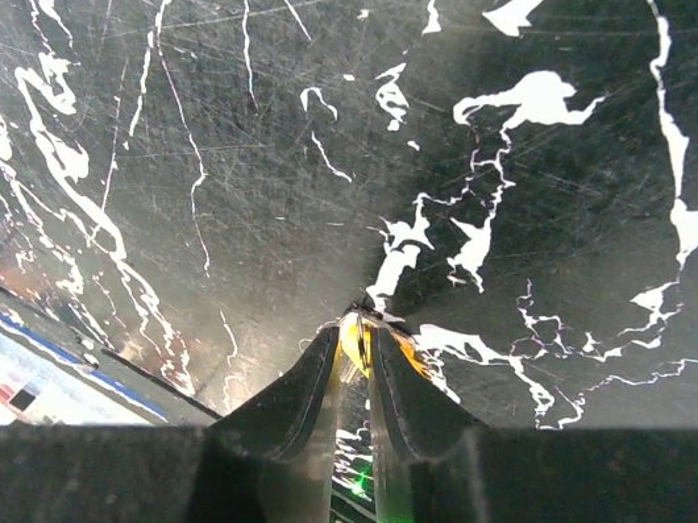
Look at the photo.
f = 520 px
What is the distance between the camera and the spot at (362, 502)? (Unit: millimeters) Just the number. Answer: 333
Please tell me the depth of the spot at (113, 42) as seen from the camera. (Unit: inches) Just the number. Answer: 5
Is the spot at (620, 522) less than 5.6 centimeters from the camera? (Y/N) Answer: Y
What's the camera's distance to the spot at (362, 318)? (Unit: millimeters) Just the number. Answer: 155
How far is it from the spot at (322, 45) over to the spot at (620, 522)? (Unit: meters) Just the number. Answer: 0.09
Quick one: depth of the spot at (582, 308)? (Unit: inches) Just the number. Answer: 4
